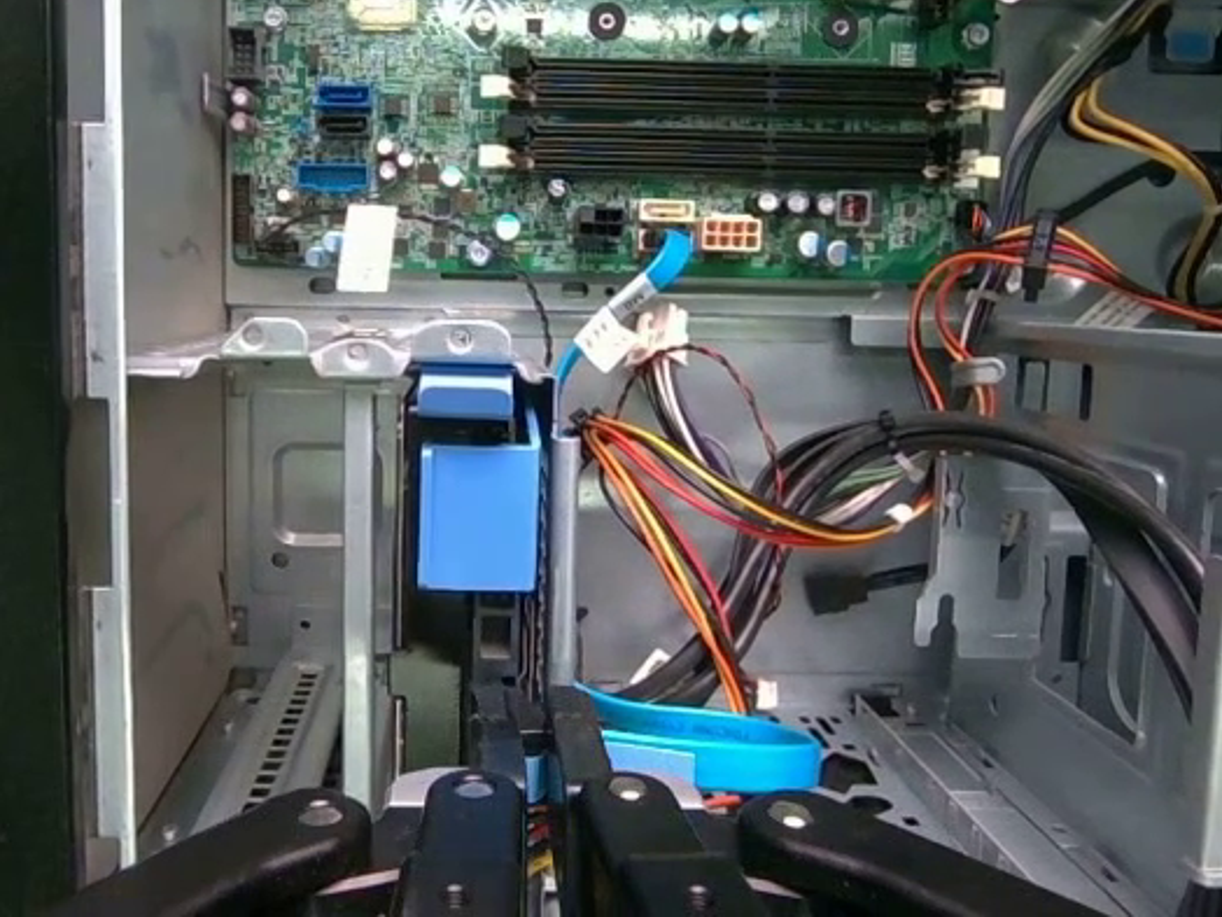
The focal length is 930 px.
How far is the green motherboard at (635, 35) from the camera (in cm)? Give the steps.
Actual size: about 24.2 cm
Opposite edges: (230, 30), (990, 41)
Size in pixels = sqrt((990 - 230)^2 + (41 - 30)^2) = 760 px
Depth = focal length * actual size / size in pixels = 930 * 24.2 / 760 = 29.6 cm
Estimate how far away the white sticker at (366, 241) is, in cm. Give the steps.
Actual size: about 2.4 cm
Opposite edges: (361, 293), (371, 207)
Size in pixels = sqrt((371 - 361)^2 + (293 - 207)^2) = 87 px
Depth = focal length * actual size / size in pixels = 930 * 2.4 / 87 = 25.7 cm
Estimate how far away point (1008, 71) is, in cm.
30.5
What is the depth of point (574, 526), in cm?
17.5
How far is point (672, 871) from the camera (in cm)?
9.1
